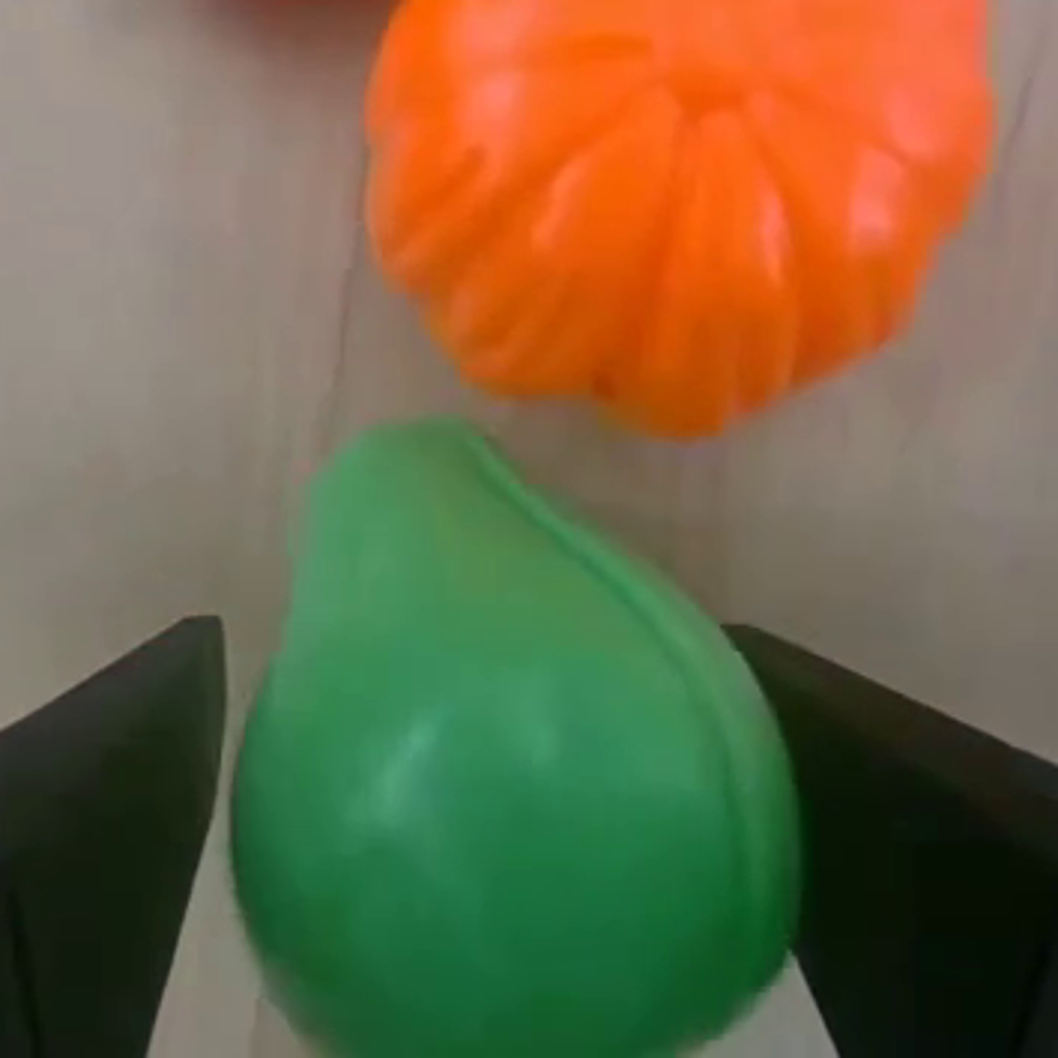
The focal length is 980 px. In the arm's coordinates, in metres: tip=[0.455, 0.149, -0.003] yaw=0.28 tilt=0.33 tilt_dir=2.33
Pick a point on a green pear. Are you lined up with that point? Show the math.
Green pear: pixel (509, 772)
Going straight down, the gripper lands at: (481, 683)
Offset right in the picture ≈ 0.003 m
Offset up in the picture ≈ 0.001 m
Picture right, in the arm's axes = (cos(yaw), sin(yaw)) = (cos(0.28), sin(0.28)) = (0.961, 0.276)
Picture up, in the arm's axes = (-sin(yaw), cos(yaw)) = (-0.276, 0.961)
Move = offset right · picture right + offset up · picture up = 0.003 · (0.961, 0.276) + 0.001 · (-0.276, 0.961) = (0.003, 0.002) m
Target = tip + move = (0.455, 0.149) + (0.003, 0.002) = (0.458, 0.151) m
Distance to move = √(0.003² + 0.002²) = 0.004 m
Lined up (within 0.02 m)? 0.004 < 0.02, so yes
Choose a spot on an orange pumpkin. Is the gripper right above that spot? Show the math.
Orange pumpkin: pixel (688, 174)
Going straight down, the gripper lands at: (481, 683)
Offset right in the picture ≈ 0.016 m
Offset up in the picture ≈ 0.046 m
Picture right, in the arm's axes = (cos(yaw), sin(yaw)) = (cos(0.28), sin(0.28)) = (0.961, 0.276)
Picture up, in the arm's axes = (-sin(yaw), cos(yaw)) = (-0.276, 0.961)
Move = offset right · picture right + offset up · picture up = 0.016 · (0.961, 0.276) + 0.046 · (-0.276, 0.961) = (0.003, 0.049) m
Target = tip + move = (0.455, 0.149) + (0.003, 0.049) = (0.458, 0.198) m
Distance to move = √(0.003² + 0.049²) = 0.049 m
Lined up (within 0.02 m)? 0.049 ≥ 0.02, so no
